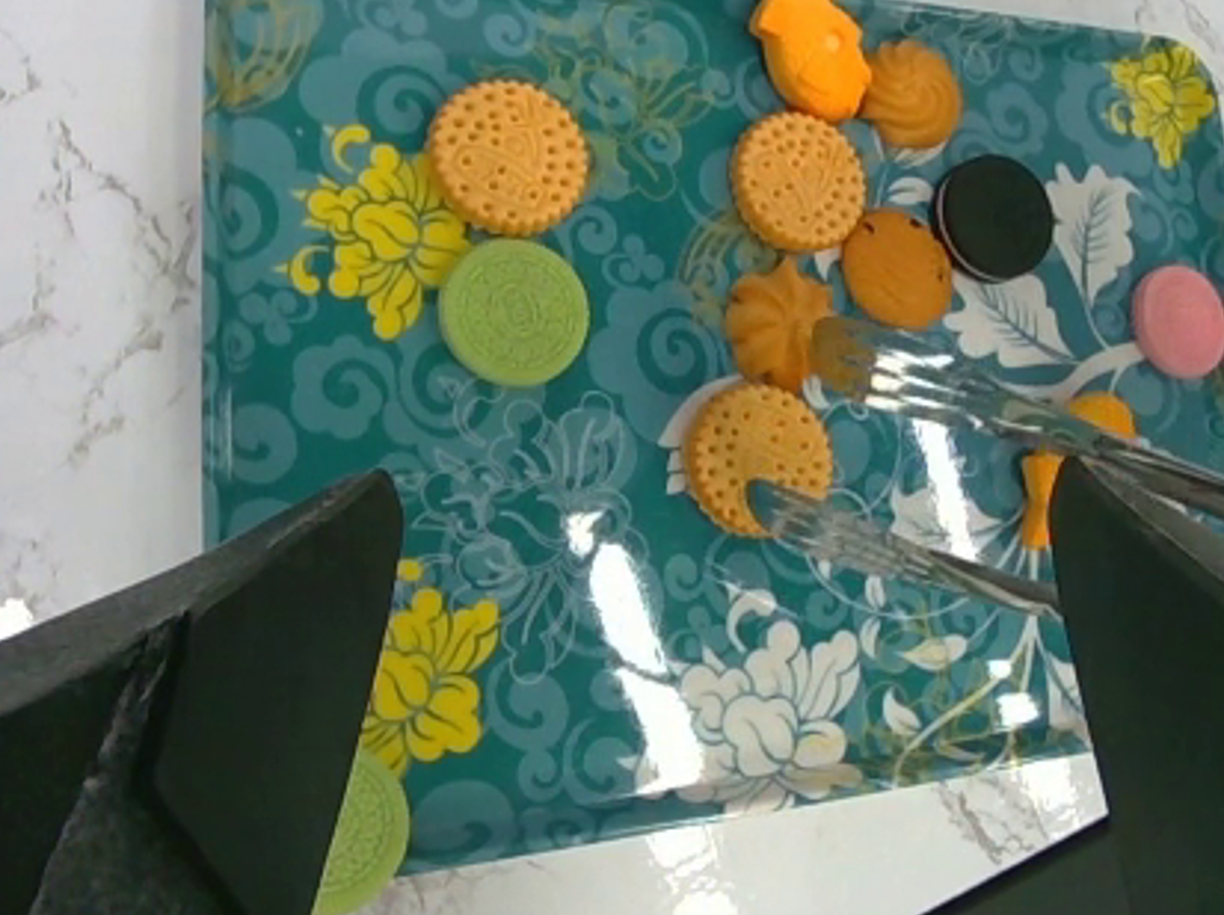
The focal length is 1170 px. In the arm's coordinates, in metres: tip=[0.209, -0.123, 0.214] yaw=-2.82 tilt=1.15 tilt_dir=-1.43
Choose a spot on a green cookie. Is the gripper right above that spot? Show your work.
Green cookie: at (371, 833)
Spot straight below the gripper: (457, 567)
Gap right in the picture: about -0.021 m
Gap up in the picture: about -0.068 m
Picture right, in the arm's axes = (cos(yaw), sin(yaw)) = (cos(-2.82), sin(-2.82)) = (-0.949, -0.316)
Picture up, in the arm's axes = (-sin(yaw), cos(yaw)) = (0.316, -0.949)
Move = gap right * picture right + gap up * picture up = -0.021 * (-0.949, -0.316) + (-0.068) * (0.316, -0.949) = (-0.002, 0.071) m
Goal = tip + move = (0.209, -0.123) + (-0.002, 0.071) = (0.207, -0.052) m
Length of the move = sqrt((-0.002)^2 + 0.071^2) = 0.071 m
Lined up (within 0.02 m)? 0.071 >= 0.02, so no
